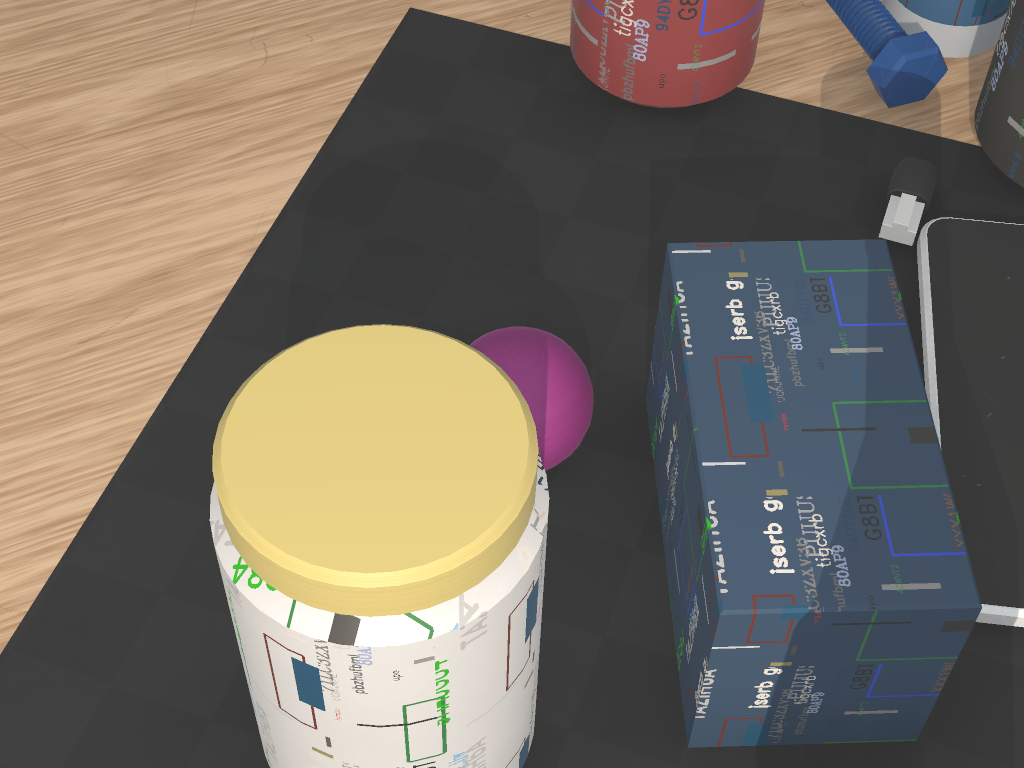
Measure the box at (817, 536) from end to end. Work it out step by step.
True span ≈ 13.6 cm
Edges: (782, 241), (842, 742)
Span in pixels = sqrt((842 - 782)^2 + (742 - 241)^2) = 505 px
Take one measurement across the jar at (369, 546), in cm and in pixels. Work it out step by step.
True span ≈ 6.9 cm
Edges: (214, 546), (545, 546)
Span in pixels = 545 - 214 = 331 px
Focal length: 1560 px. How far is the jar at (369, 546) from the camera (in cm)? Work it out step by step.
Distance from the camera = focal length * true span / span in pixels = 1560 * 6.9 / 331 = 32.5 cm
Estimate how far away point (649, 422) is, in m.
0.48
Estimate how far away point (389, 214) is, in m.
0.54
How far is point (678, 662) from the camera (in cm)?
42.8
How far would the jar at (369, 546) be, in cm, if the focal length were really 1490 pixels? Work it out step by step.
Distance from the camera = focal length * true span / span in pixels = 1490 * 6.9 / 331 = 31.1 cm
